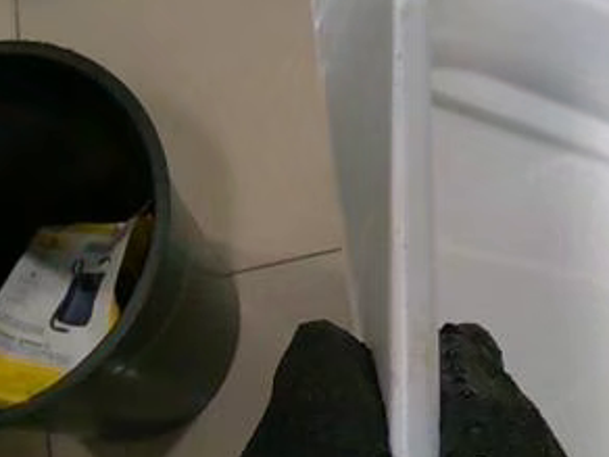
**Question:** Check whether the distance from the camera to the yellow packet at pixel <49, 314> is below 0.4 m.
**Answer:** nope

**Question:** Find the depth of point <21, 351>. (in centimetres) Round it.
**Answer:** 61 cm

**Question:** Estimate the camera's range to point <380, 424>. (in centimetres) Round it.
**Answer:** 7 cm

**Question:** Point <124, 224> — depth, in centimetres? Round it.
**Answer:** 71 cm

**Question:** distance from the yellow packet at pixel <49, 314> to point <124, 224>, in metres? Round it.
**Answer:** 0.10 m

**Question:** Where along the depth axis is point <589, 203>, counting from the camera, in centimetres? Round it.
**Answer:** 18 cm

